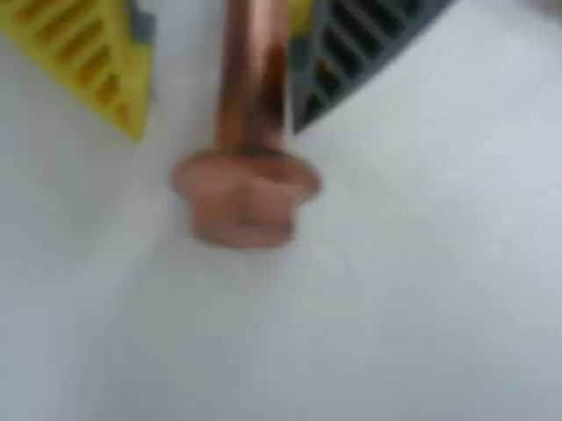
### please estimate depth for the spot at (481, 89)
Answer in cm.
approximately 12.1 centimetres

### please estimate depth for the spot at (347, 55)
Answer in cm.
approximately 8.8 centimetres

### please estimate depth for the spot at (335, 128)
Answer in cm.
approximately 13.4 centimetres

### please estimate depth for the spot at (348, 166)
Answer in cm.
approximately 13.5 centimetres

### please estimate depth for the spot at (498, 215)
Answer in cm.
approximately 12.5 centimetres

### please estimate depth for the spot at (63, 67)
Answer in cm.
approximately 8.4 centimetres

